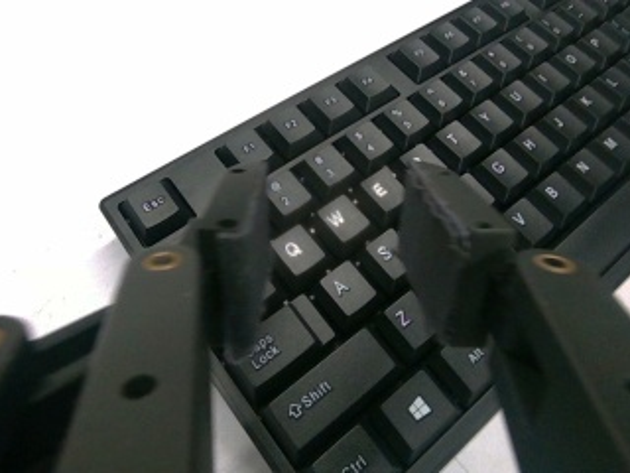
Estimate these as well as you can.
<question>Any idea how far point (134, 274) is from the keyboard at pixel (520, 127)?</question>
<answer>15.6 cm</answer>
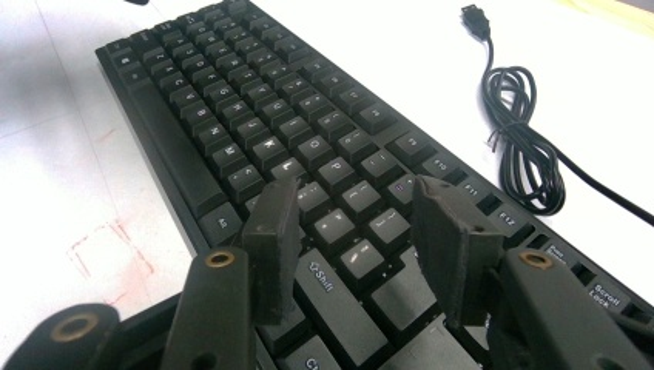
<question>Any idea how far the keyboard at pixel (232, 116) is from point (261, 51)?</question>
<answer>6.6 cm</answer>
